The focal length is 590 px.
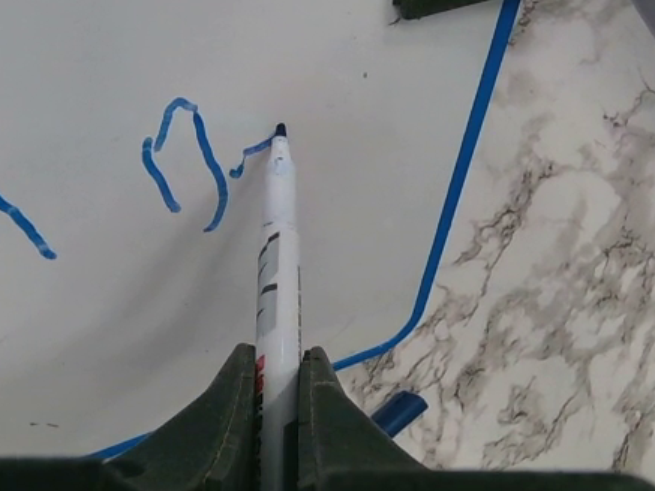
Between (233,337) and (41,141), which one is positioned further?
(233,337)

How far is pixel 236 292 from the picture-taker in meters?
0.187

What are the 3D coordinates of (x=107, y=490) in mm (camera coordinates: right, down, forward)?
(-16, 17, 39)

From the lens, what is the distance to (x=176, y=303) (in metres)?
0.177

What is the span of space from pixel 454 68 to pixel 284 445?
12.0 cm

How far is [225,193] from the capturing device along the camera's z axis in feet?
0.522

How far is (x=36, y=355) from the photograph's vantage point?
6.38 inches

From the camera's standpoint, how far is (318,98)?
0.512 ft

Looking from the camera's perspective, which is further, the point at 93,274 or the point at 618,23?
the point at 618,23

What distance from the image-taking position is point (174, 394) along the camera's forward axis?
8.12 inches

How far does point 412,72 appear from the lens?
0.168 m

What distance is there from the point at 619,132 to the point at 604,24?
0.077 meters

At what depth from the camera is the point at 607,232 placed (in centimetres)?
38.2

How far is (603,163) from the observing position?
0.393m

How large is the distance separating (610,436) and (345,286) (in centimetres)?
23.7

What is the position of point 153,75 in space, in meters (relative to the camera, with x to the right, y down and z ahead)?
(-0.038, -0.037, 0.130)

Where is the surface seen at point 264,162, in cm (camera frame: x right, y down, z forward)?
(-1.7, -2.2, 15.9)

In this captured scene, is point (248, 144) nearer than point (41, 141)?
No

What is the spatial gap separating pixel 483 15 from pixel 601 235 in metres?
0.255

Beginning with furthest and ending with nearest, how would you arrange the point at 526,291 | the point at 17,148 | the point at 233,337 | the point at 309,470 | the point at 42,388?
the point at 526,291, the point at 233,337, the point at 42,388, the point at 17,148, the point at 309,470

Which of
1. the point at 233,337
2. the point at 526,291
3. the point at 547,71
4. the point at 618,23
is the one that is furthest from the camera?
the point at 618,23

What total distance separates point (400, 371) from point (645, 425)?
0.600ft

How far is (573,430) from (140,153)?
30.5 cm
